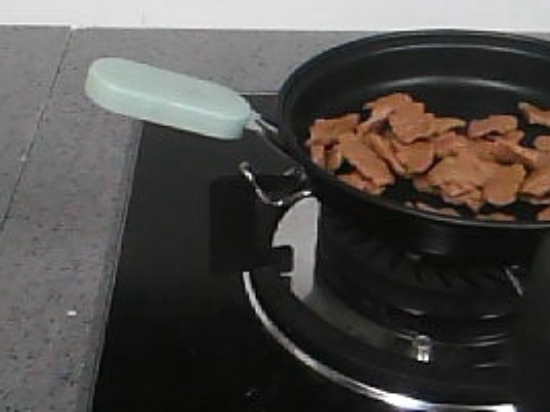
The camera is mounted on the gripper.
Where along the depth axis is the meat at (464, 153), counting from the camera? I need it in centimeters. -> 42cm from the camera.
what is distance of the pale green handle at (169, 97) to the camera
I need it in centimeters. -> Roughly 38cm from the viewpoint.
Point (406, 153) or point (85, 62): which one is farther away from the camera? -> Point (85, 62) sits farther back.
